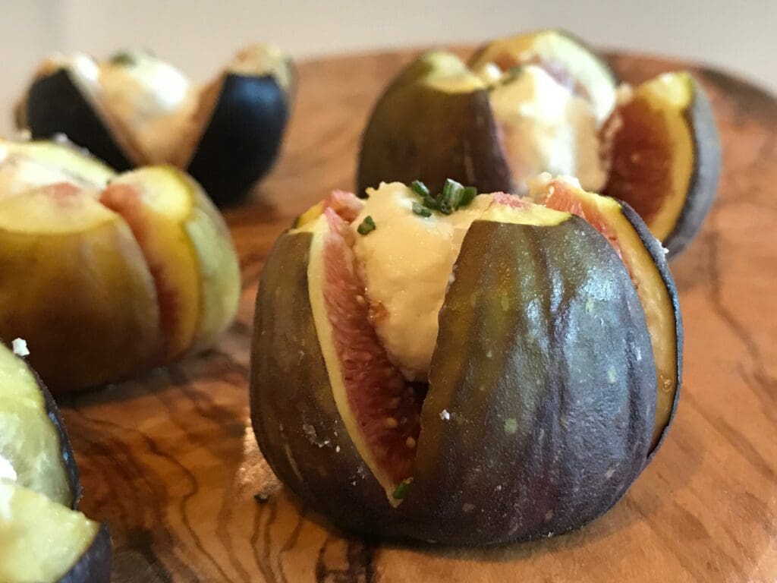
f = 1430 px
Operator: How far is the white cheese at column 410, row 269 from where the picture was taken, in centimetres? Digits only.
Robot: 17.0
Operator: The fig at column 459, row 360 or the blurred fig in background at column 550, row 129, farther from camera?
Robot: blurred fig in background
